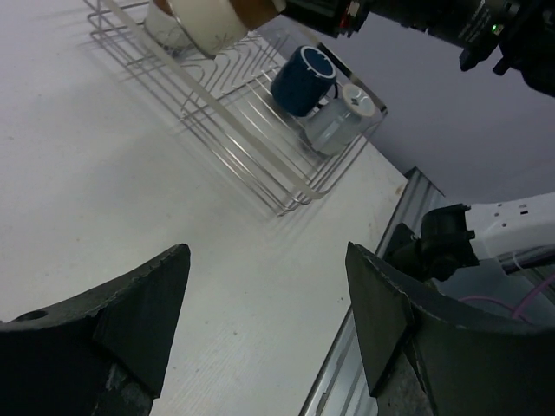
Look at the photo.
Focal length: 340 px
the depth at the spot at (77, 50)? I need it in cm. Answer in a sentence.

The spot at (77, 50) appears at a camera distance of 46.1 centimeters.

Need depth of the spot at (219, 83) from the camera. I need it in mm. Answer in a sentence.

The camera sees the spot at (219, 83) at a depth of 573 millimeters.

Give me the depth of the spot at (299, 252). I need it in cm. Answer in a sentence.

The distance between the lens and the spot at (299, 252) is 49.5 centimeters.

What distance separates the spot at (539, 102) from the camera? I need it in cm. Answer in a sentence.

Along the camera's viewing axis, the spot at (539, 102) is 58.9 centimeters out.

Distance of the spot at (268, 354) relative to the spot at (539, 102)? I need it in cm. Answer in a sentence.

The segment joining the spot at (539, 102) and the spot at (268, 354) has a length of 62.2 centimeters.

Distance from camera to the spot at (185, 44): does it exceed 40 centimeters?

Yes

